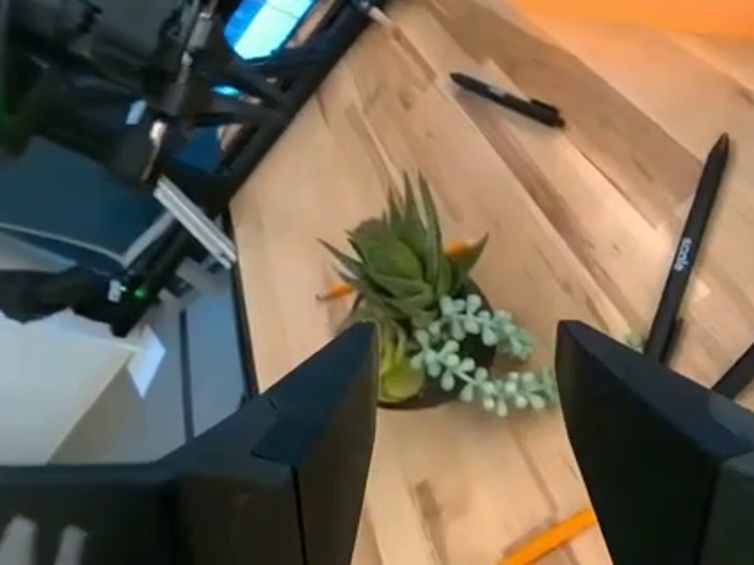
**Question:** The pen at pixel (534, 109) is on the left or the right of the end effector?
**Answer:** right

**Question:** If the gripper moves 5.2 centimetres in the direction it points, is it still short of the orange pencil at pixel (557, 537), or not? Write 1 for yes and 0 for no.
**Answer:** 1

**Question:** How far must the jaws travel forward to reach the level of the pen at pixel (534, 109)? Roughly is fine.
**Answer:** ~0.32 metres

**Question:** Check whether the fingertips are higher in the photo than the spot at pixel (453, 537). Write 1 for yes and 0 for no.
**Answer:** 1

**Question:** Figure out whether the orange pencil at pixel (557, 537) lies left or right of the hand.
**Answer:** right

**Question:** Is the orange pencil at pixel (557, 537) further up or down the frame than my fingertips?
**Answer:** down

